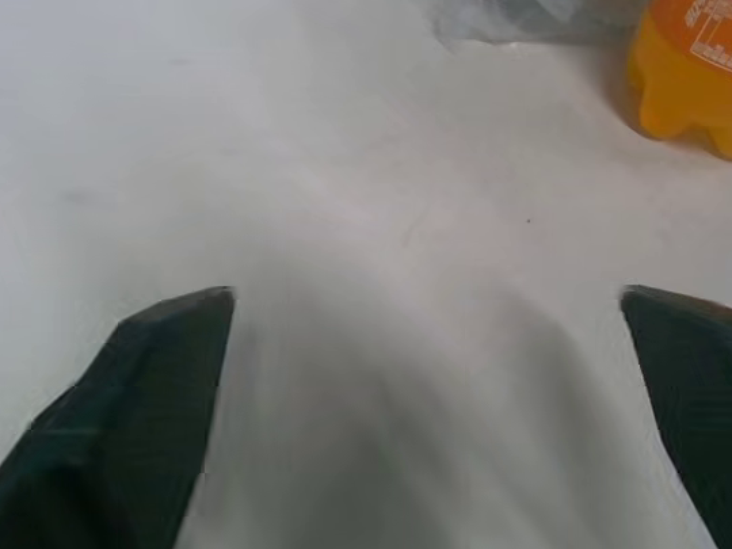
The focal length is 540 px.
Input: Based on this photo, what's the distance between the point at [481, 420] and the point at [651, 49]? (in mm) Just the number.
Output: 116
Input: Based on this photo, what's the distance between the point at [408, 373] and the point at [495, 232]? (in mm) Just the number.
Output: 48
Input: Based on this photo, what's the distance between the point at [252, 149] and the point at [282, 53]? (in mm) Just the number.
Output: 47
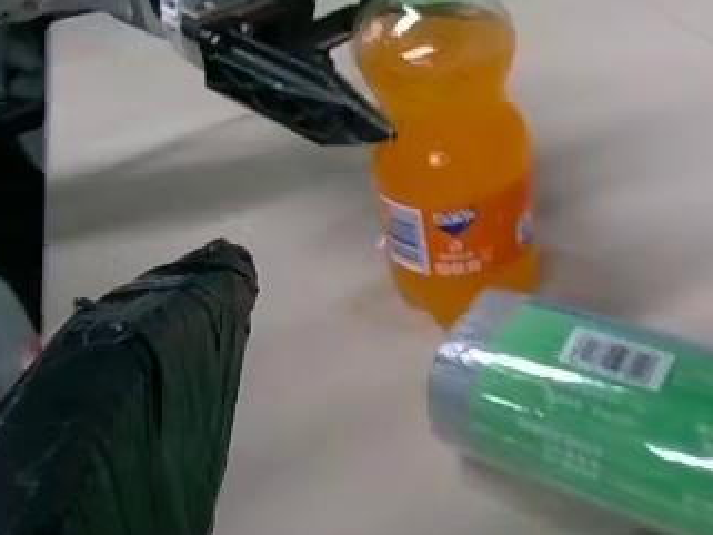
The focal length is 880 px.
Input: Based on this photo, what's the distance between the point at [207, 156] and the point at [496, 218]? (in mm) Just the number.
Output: 221
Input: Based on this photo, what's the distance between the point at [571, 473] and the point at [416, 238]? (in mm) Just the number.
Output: 103
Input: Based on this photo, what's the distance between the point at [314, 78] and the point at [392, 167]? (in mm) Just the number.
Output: 41
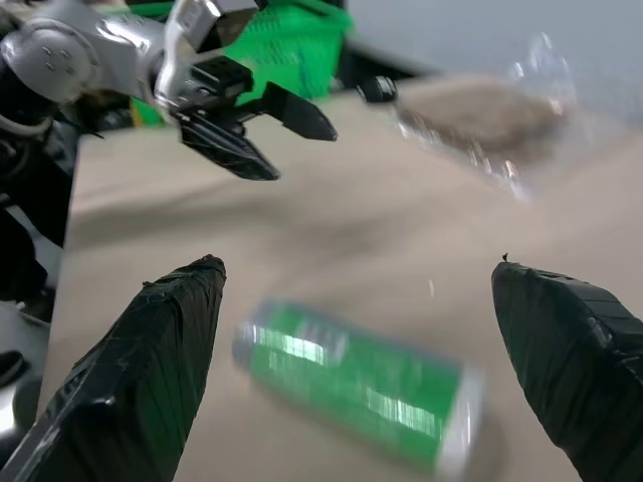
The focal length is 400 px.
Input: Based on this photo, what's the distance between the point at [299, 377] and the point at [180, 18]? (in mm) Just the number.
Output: 238
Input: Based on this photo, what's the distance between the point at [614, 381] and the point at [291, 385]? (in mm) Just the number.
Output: 190
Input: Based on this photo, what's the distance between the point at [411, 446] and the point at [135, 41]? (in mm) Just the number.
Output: 313
